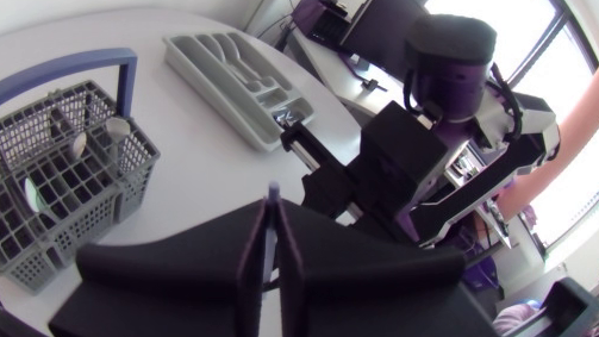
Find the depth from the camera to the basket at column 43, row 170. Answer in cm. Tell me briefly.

Maybe 16.4 cm.

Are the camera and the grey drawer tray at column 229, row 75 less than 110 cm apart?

Yes

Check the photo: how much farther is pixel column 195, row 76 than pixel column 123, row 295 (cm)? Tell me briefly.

Estimated 47.5 cm.

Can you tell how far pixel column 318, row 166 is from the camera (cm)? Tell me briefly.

19.5 cm or so.

